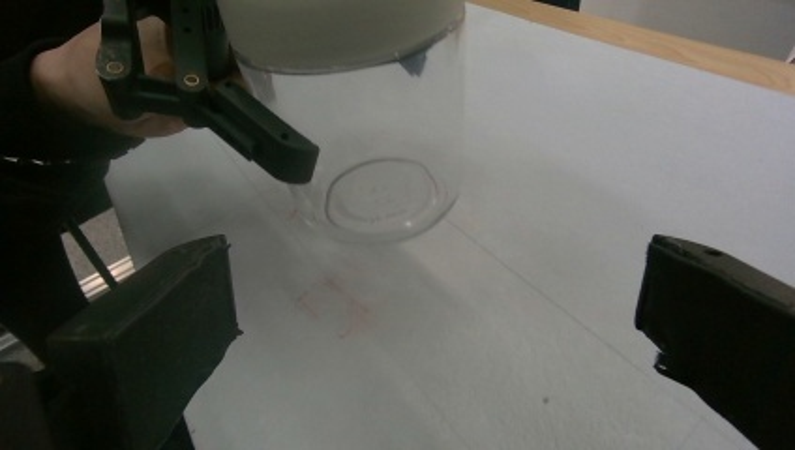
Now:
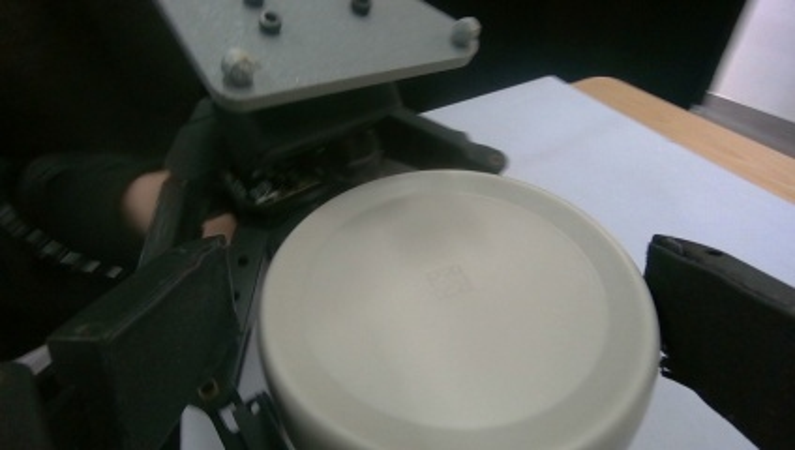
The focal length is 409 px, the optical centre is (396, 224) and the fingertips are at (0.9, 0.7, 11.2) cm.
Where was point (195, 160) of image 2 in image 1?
out of view
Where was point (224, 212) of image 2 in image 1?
[151, 14]
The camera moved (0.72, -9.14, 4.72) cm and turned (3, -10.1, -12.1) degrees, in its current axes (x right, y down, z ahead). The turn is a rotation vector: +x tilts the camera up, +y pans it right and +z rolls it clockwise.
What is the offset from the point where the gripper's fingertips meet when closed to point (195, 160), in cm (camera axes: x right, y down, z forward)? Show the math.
Match in image 1: out of view, so can't triangulate
Depth by eye ~ 13.2 cm
Right of the camera = (x - centre x) * depth / focal length = (195 - 396) * 13.2 / 409 = -6.5 cm
Down from the camera = (y - centre y) * depth / focal length = (160 - 224) * 13.2 / 409 = -2.1 cm
Offset = (right, down, depth) - fingertips = (-6.5, -2.1, 13.2) - (0.9, 0.7, 11.2) = (-7.4, -2.8, 2.0) cm
Is that point where the fingertips would close? no
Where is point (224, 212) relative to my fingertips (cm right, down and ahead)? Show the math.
Match in image 1: (151, 14)
Lens distortion: small
Corrected for the turn = (151, 14) rotated by (-3, 10.1, 12.1) degrees = (286, 20)
Shift in y = 20 - 212 = -192 px
Pixels from centre = 20 - 224 = -204 px
Depth = (focal length * move down - pixels from centre * move ahead) / shift = (409 * (-9.14) - (-204) * 4.72) / (-192) = (-3738.26 - (-962.88)) / (-192) = -2775.38 / (-192) = 14.5 cm
Right of the camera = (x - centre x) * depth / focal length = (224 - 396) * 14.5 / 409 = -6.1 cm
Down from the camera = (y - centre y) * depth / focal length = (212 - 224) * 14.5 / 409 = -0.4 cm
Offset = (right, down, depth) - fingertips = (-6.1, -0.4, 14.5) - (0.9, 0.7, 11.2) = (-7.0, -1.1, 3.3) cm
Is that point where the fingertips would close? no
